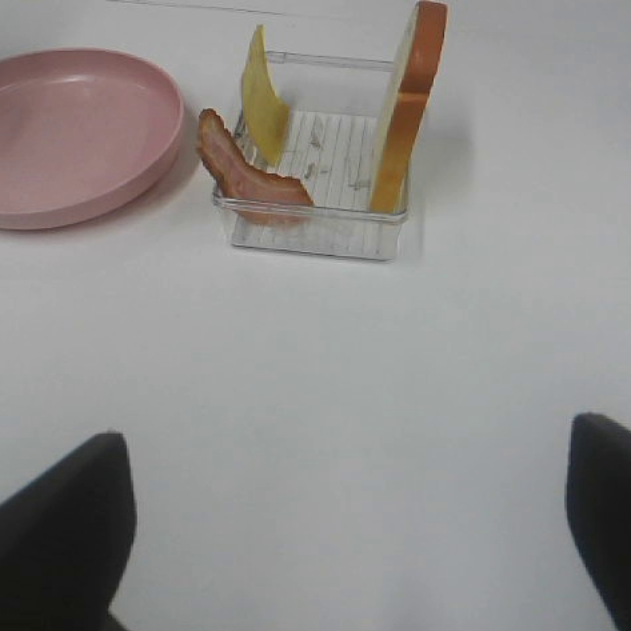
With respect to the gripper tips, the lateral displacement of the bacon strip is 0.06m to the left.
Along the tool axis, the bacon strip sits beyond the tool tip by 0.37m.
